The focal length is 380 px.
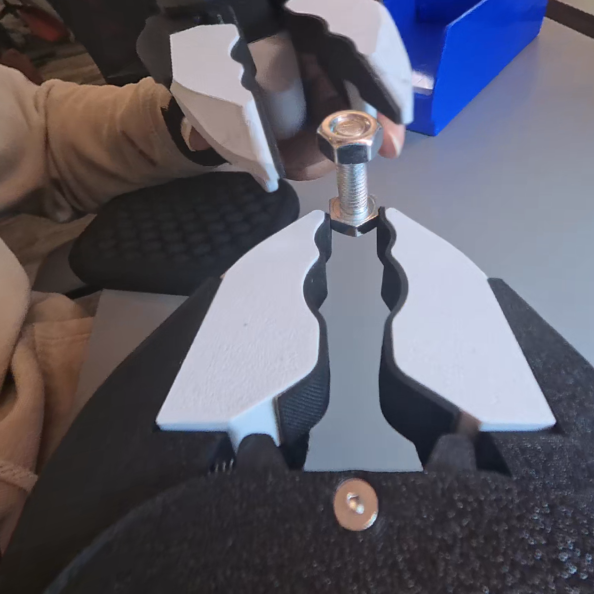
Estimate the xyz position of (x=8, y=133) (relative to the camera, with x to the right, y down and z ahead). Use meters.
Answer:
(-0.228, -0.136, 0.329)

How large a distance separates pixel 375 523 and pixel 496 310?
0.169 feet

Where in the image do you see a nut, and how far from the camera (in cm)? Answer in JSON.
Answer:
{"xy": [353, 221], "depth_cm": 12.1}

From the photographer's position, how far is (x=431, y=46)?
0.44 metres

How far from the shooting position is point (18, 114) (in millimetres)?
334

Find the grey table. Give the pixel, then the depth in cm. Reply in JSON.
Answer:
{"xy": [589, 227], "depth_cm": 23.1}

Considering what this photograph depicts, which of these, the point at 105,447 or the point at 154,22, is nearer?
the point at 105,447

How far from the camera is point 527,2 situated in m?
0.32

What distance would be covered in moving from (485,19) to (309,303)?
0.34 meters

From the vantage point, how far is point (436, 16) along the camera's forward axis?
472mm

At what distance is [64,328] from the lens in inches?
12.58

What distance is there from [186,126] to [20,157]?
0.668 ft

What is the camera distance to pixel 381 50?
10.4cm

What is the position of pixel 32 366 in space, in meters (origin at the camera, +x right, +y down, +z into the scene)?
(-0.158, 0.038, 0.273)

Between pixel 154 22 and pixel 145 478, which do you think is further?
pixel 154 22

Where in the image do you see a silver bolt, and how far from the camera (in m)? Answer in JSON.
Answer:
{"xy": [350, 173], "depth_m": 0.108}

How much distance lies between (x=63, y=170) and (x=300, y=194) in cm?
20.8

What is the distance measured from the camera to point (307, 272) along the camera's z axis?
0.10 meters

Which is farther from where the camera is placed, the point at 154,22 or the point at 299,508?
the point at 154,22

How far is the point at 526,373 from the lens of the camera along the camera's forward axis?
0.224 feet
